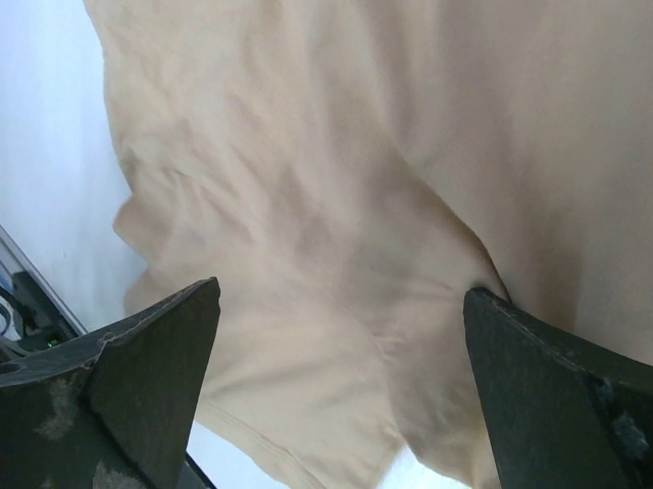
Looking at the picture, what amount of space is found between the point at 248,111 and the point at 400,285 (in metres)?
0.098

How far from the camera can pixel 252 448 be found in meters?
0.252

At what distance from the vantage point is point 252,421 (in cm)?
24.2

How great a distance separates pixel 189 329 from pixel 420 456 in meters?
0.105

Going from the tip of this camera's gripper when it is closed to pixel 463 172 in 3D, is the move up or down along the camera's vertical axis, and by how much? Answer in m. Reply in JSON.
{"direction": "up", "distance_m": 0.040}

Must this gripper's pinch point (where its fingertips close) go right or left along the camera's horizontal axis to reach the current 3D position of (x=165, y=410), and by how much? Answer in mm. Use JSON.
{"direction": "left", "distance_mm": 44}

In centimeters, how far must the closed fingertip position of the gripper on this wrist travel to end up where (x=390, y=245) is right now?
2.9

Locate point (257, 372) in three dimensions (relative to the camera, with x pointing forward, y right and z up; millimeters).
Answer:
(226, -35, -65)

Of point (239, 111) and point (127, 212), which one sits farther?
point (127, 212)

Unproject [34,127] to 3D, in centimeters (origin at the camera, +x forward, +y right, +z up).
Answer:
(35.1, -22.7, 9.1)

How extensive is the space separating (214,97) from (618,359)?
0.181 metres

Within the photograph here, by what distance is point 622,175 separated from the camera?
4.52 inches

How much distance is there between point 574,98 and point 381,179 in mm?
66

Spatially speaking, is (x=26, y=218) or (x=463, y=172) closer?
(x=463, y=172)

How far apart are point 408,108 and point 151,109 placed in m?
0.147

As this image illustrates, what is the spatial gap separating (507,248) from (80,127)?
290 mm

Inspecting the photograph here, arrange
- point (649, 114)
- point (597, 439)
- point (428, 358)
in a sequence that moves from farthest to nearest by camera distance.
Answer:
point (428, 358) > point (649, 114) > point (597, 439)

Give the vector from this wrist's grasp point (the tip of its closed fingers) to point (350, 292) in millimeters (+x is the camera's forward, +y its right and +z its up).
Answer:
(29, 5, -2)

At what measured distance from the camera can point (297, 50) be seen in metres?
0.168

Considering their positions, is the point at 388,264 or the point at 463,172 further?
the point at 388,264

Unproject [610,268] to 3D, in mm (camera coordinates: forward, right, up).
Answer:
(121, 81, -7)

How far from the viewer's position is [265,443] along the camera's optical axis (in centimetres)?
24.2

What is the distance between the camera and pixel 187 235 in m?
0.240

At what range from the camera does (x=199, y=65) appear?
203mm

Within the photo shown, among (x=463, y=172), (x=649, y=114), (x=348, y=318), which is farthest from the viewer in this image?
(x=348, y=318)

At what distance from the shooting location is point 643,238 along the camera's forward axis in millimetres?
114

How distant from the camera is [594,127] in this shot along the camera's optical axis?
0.117m
